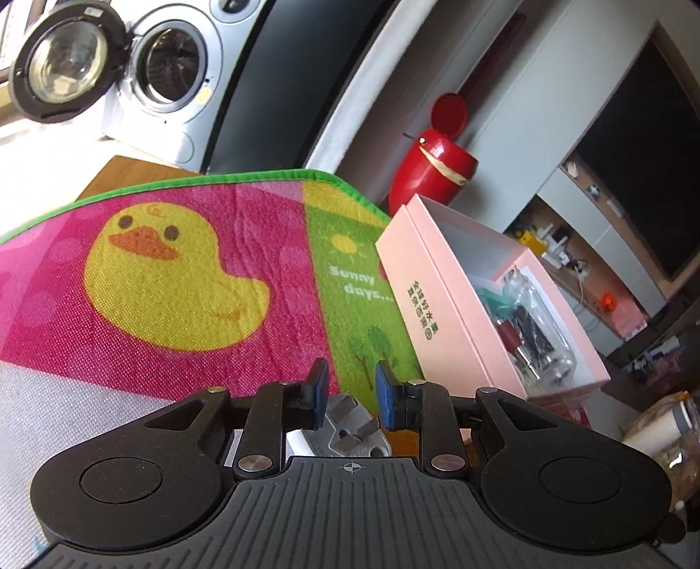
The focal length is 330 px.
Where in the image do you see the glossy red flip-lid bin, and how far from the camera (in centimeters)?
(433, 170), 106.9 centimeters

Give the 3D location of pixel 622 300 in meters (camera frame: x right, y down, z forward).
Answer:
(2.241, 0.097, 2.040)

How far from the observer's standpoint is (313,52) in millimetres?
835

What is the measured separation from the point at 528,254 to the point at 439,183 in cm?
79.6

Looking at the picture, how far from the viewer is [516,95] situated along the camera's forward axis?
1.190 metres

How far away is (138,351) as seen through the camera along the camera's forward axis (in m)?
0.135

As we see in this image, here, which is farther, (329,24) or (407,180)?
(407,180)

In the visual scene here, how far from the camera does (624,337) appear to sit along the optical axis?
6.619ft

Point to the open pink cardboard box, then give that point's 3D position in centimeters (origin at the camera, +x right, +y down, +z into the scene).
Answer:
(442, 306), at (6.2, 1.3, 22.3)

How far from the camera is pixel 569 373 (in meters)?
0.250

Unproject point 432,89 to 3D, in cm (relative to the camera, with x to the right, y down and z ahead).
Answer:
(30.8, -77.1, 108.4)

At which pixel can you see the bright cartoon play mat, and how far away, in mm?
(175, 280), 175 mm

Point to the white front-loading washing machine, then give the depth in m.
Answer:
[166, 74], 0.962 m

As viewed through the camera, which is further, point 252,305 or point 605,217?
point 605,217

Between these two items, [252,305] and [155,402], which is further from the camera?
[252,305]

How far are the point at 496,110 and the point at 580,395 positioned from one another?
57.59 inches

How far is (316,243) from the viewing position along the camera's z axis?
273mm

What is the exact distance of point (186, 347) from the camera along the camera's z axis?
0.501 ft

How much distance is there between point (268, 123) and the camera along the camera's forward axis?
1.002 metres

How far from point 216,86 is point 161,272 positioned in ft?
3.486

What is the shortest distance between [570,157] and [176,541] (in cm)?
194.0
